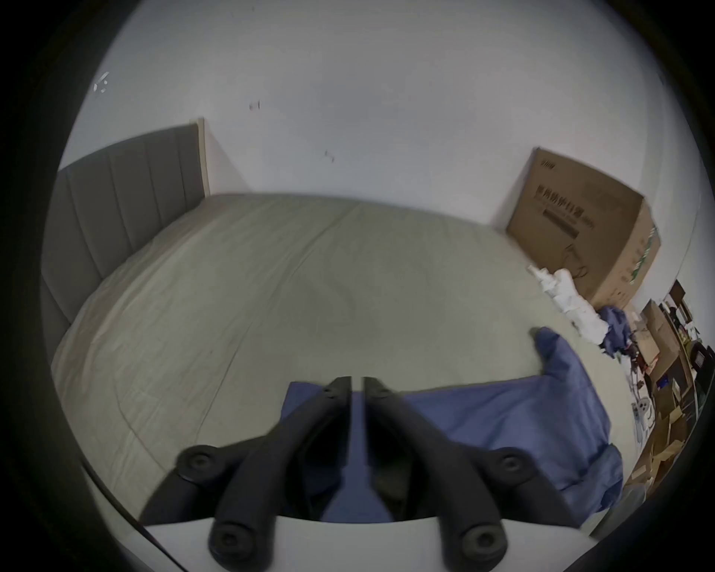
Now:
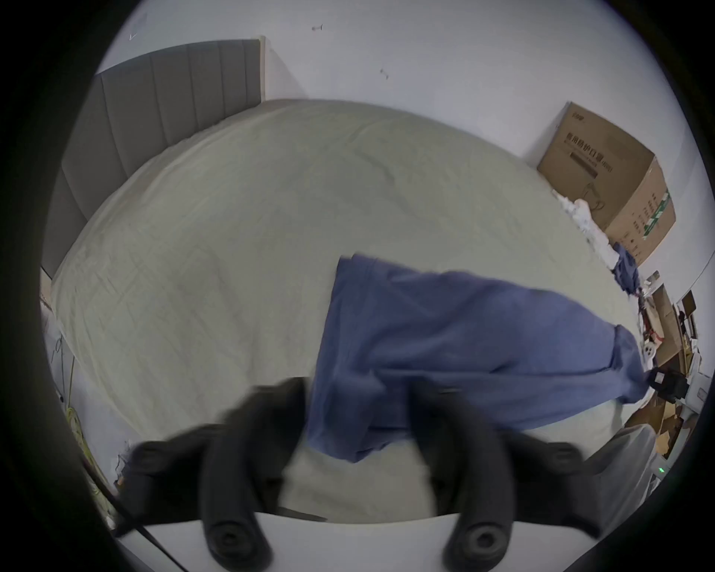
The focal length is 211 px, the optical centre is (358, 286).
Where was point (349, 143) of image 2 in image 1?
[267, 317]
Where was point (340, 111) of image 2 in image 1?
[276, 222]
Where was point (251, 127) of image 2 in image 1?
[171, 267]
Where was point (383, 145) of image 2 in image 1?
[310, 308]
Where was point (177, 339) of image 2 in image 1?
out of view
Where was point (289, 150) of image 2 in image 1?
[196, 344]
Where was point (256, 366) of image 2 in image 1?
out of view
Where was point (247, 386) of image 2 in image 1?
out of view
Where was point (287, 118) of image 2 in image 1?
[211, 248]
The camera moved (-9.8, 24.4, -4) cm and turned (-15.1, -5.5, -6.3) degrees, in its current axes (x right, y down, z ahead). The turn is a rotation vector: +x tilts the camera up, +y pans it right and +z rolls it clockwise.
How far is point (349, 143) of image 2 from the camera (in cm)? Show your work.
In image 1: (267, 317)
Lens distortion: too large to triangulate
Depth ≈ 37.2 cm
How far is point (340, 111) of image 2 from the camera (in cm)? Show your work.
In image 1: (276, 222)
Lens distortion: too large to triangulate
Depth ≈ 56.0 cm
